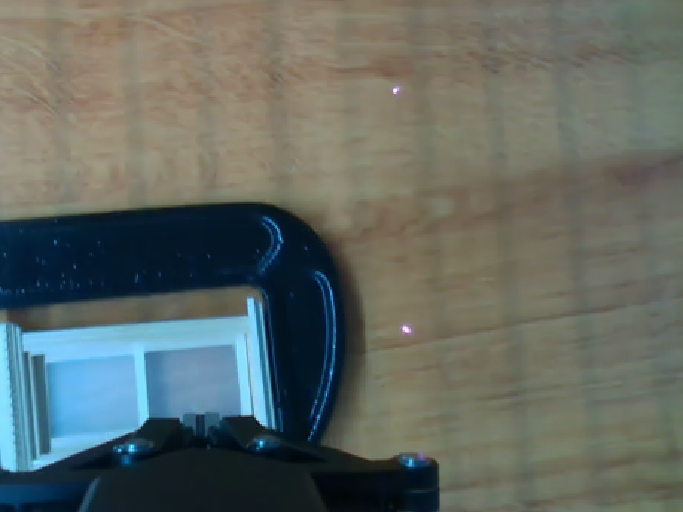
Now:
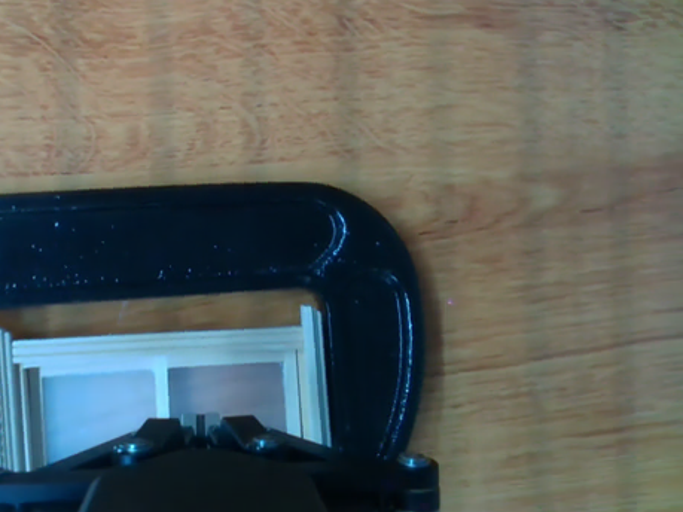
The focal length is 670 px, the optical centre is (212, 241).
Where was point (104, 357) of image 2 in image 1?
[94, 345]
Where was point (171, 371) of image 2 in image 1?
[148, 354]
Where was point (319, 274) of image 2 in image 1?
[260, 274]
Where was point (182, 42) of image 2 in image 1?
[149, 97]
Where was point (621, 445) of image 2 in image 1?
[515, 406]
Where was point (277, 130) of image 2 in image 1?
[226, 162]
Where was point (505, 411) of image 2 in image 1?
[418, 380]
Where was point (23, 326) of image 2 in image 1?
[30, 321]
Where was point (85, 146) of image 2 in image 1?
[76, 181]
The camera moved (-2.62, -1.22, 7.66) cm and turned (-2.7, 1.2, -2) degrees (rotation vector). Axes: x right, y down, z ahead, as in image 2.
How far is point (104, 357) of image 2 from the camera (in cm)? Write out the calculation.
Match in image 1: (94, 345)
Lens distortion: small
With the camera's turn undone = (94, 345) rotated by (2.7, -1.2, 2) degrees = (77, 309)
Disparity in y = 309 - 357 = -48 px
Pixels from centre = 309 - 241 = 68 px
Depth = (focal length * move down - pixels from centre * move ahead) / disparity = (670 * (-1.22) - 68 * 7.66) / (-48) = (-817.4 - 520.88) / (-48) = -1338.28 / (-48) = 27.9 cm
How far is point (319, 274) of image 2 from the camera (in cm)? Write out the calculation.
Match in image 1: (260, 274)
Lens distortion: small
With the camera's turn undone = (260, 274) rotated by (2.7, -1.2, 2) degrees = (245, 244)
Disparity in x = 245 - 319 = -74 px
Pixels from centre = 245 - 212 = 33 px
Depth = (focal length * move right - pixels from centre * move ahead) / disparity = (670 * (-2.62) - 33 * 7.66) / (-74) = (-1755.4 - 252.78) / (-74) = -2008.18 / (-74) = 27.1 cm
